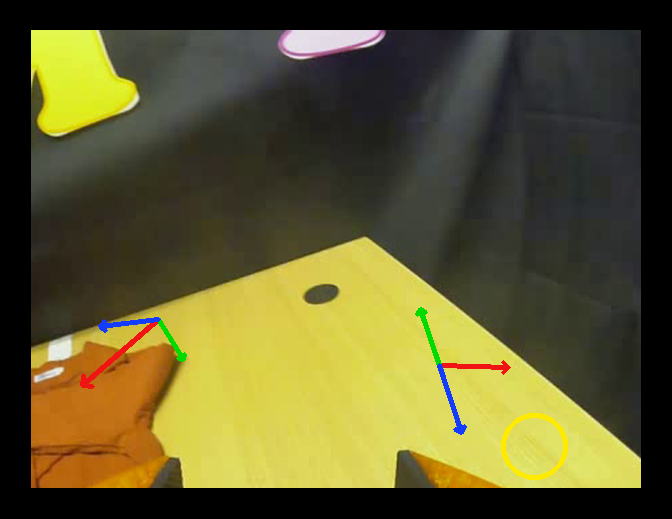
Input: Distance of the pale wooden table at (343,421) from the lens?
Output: 0.407 m
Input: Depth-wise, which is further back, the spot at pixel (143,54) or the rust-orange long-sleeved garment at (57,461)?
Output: The spot at pixel (143,54)
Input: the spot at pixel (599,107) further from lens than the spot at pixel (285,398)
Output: Yes
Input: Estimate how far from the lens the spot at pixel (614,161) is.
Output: 0.606 m
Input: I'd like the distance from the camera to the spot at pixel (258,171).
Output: 0.664 m
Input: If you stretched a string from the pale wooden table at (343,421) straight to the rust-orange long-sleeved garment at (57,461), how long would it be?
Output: 0.343 m
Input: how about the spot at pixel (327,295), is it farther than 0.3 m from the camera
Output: Yes
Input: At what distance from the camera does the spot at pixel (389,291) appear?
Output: 0.630 m
